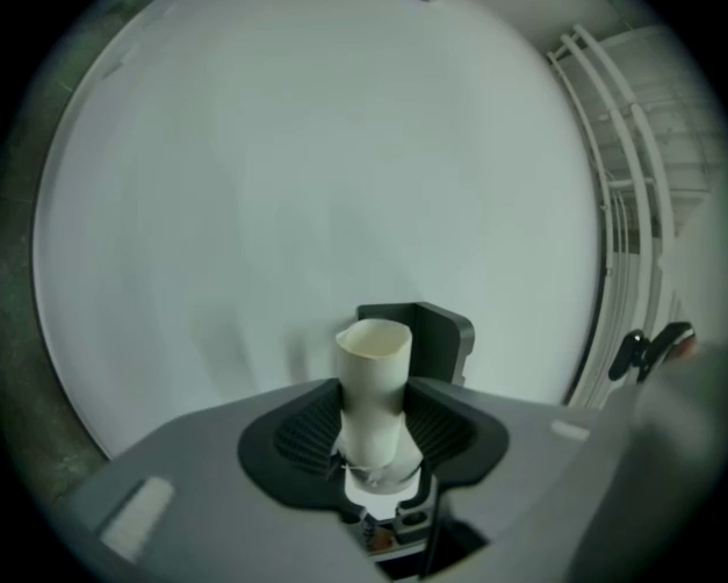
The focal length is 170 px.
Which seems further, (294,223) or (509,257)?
(509,257)

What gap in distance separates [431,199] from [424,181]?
0.078ft

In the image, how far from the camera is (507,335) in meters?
0.253

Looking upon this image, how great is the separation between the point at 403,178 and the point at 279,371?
0.913 feet

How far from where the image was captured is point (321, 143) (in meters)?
0.164

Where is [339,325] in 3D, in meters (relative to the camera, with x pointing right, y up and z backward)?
(-0.028, -0.040, -0.198)

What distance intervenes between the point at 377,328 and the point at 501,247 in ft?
0.829

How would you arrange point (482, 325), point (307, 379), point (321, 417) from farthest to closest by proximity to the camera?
point (482, 325) → point (307, 379) → point (321, 417)

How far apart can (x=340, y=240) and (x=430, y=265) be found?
0.368ft

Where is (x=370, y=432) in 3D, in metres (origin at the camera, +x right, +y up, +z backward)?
(0.004, -0.095, -0.099)

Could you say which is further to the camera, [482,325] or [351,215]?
[482,325]

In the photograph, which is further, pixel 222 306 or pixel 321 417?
pixel 222 306

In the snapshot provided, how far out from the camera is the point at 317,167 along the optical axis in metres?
0.168

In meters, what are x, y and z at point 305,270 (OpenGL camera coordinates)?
(-0.062, 0.023, -0.183)

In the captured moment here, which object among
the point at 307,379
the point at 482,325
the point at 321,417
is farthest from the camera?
the point at 482,325

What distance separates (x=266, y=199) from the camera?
164 mm

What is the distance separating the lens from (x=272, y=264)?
0.175 m

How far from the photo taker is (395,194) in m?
0.188

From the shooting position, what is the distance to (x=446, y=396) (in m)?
0.075

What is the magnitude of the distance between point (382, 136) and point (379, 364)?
0.246 m

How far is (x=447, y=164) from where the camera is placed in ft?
0.636

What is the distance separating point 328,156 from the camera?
168mm

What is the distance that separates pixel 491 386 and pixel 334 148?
455 mm
